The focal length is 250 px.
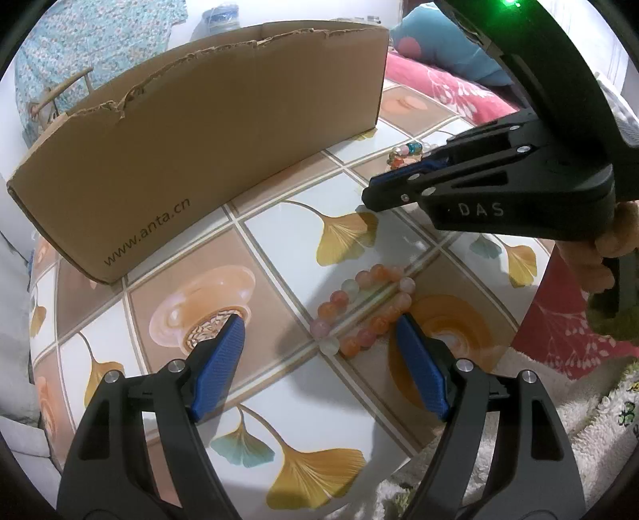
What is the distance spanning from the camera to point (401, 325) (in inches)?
4.38

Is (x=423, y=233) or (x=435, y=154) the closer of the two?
(x=435, y=154)

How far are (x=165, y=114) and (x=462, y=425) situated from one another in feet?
0.581

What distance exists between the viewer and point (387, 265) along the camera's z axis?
0.145 m

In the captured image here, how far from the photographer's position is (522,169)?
63 mm

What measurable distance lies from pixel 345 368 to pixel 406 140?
224 millimetres

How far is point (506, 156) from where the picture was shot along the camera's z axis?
77 mm

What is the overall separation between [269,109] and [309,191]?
6.9 centimetres

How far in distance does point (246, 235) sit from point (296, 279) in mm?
48

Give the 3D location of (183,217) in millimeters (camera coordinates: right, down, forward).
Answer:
(-97, -27, 153)

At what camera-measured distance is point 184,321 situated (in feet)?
0.407

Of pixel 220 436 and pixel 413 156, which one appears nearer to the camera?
pixel 220 436

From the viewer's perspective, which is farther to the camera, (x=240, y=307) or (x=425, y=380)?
(x=240, y=307)

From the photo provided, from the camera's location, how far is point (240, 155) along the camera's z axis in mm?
154

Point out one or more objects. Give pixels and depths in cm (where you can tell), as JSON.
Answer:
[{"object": "open cardboard box", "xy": [208, 152], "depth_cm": 13.4}, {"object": "orange-and-white bead bracelet", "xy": [366, 310]}]

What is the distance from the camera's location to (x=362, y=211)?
169 millimetres

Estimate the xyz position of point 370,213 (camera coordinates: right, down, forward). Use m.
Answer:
(0.034, -0.030, 0.169)

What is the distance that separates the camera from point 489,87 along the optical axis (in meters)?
0.323
